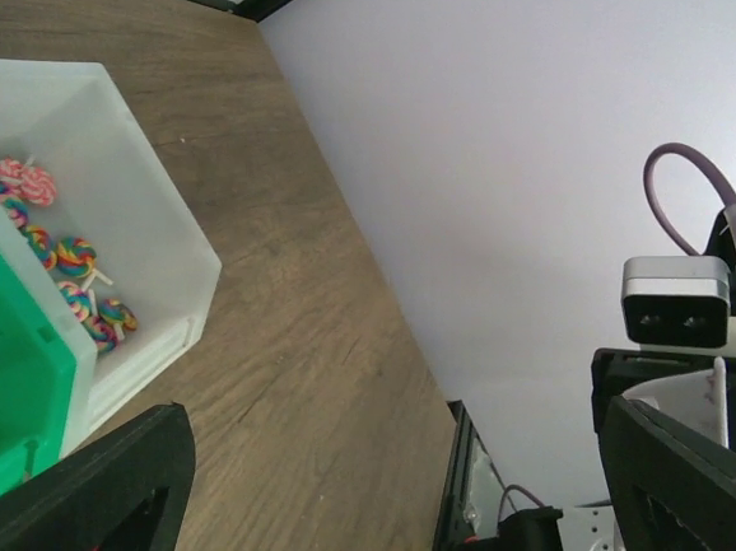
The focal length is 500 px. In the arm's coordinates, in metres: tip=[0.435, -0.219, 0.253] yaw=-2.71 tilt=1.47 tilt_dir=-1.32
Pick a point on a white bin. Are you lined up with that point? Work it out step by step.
White bin: pixel (60, 112)
Going straight down, the gripper lands: left of the image
Gap right in the image ≈ -0.080 m, ignoring height (the point only appears right of the landing spot because of the viewpoint)
Gap up in the image ≈ 0.234 m
Image right, in the arm's axes = (cos(yaw), sin(yaw)) = (cos(-2.71), sin(-2.71)) = (-0.908, -0.418)
Image up, in the arm's axes = (-sin(yaw), cos(yaw)) = (0.418, -0.908)
Move = gap right × image right + gap up × image up = -0.080 × (-0.908, -0.418) + 0.234 × (0.418, -0.908) = (0.170, -0.179) m
New position = tip + move = (0.435, -0.219) + (0.170, -0.179) = (0.605, -0.398) m
Distance to move = √(0.170² + (-0.179)²) = 0.247 m
Lined up (within 0.02 m)? 0.247 ≥ 0.02, so no
